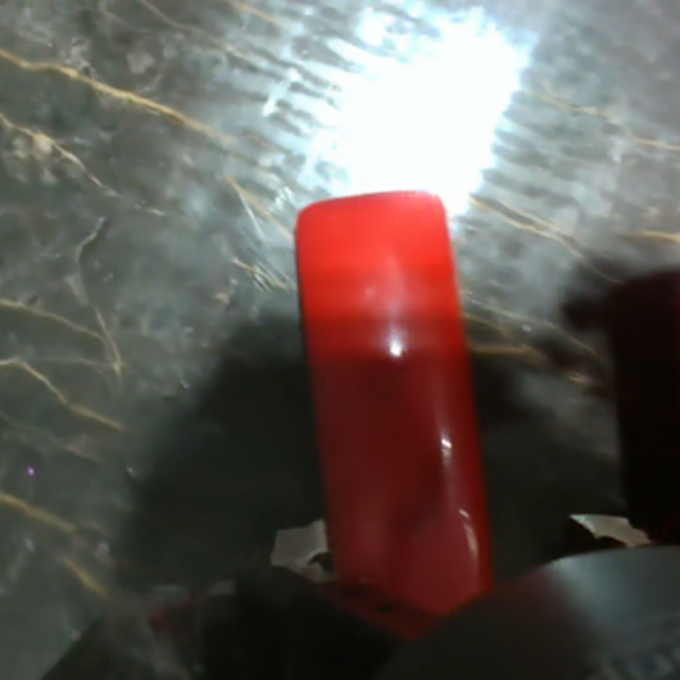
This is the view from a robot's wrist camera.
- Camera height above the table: 292 millimeters
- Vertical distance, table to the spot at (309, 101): 0 millimeters
